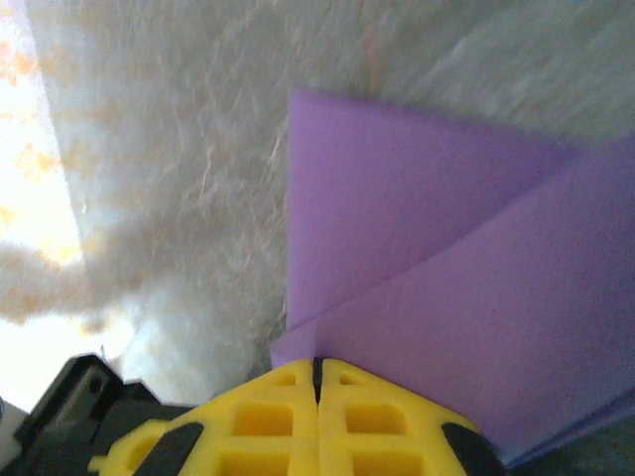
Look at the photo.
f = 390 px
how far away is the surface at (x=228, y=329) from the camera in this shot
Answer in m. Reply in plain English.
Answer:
From where the picture was taken, the surface at (x=228, y=329) is about 0.152 m away.
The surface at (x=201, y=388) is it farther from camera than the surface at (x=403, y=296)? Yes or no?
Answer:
yes
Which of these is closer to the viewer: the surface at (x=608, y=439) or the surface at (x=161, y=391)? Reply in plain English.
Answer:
Looking at the surface at (x=608, y=439) and the surface at (x=161, y=391), the camera sits closer to the surface at (x=608, y=439).
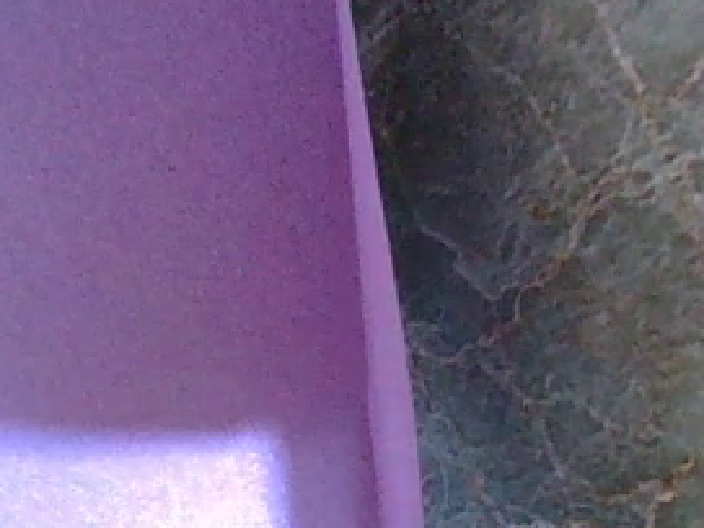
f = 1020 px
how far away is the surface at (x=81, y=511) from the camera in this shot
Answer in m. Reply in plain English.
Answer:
From where the picture was taken, the surface at (x=81, y=511) is about 0.112 m away.
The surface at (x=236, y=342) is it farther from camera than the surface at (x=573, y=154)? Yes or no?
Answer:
yes
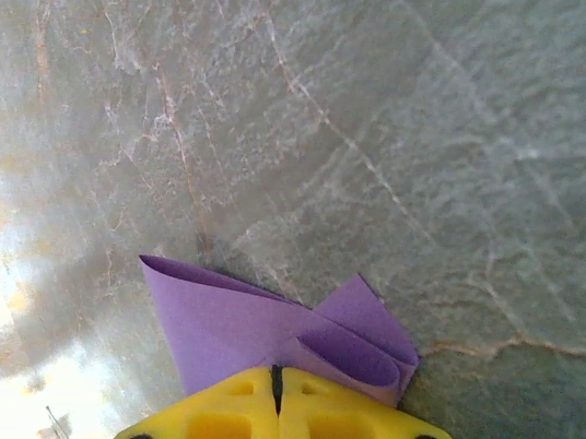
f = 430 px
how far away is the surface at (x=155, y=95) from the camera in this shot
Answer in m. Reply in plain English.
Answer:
From where the picture was taken, the surface at (x=155, y=95) is about 0.097 m away.
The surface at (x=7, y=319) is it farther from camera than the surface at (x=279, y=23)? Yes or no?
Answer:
yes
